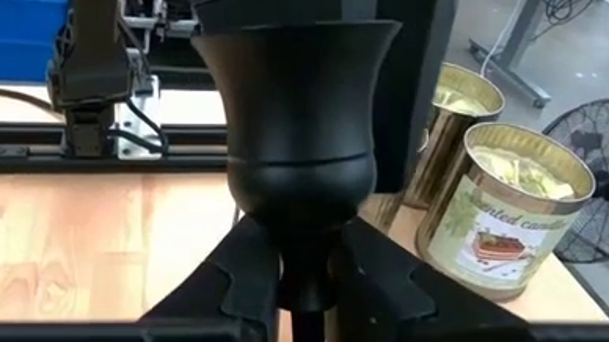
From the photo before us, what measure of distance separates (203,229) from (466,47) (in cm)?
310.6

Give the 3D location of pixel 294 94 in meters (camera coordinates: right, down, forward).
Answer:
(-0.002, -0.012, 0.076)

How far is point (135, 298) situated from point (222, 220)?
13.3 cm

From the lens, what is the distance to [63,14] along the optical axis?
75.73 inches

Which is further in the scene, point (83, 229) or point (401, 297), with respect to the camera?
point (83, 229)

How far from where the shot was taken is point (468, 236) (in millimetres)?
322

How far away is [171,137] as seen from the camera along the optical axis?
0.62m

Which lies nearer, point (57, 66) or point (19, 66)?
point (57, 66)

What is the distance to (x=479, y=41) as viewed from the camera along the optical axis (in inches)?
133.21

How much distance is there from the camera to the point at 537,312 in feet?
1.14

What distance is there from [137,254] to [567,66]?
348.5 cm

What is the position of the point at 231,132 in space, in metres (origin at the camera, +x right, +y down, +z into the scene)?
(-0.012, -0.006, 0.085)

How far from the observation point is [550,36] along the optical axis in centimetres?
376.6

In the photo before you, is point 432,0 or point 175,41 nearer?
point 432,0

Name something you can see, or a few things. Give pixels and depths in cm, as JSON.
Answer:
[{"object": "cup", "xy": [305, 262], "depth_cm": 8.6}]

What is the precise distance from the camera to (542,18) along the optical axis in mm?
3151

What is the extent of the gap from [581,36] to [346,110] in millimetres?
4413

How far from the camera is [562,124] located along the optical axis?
1.70m
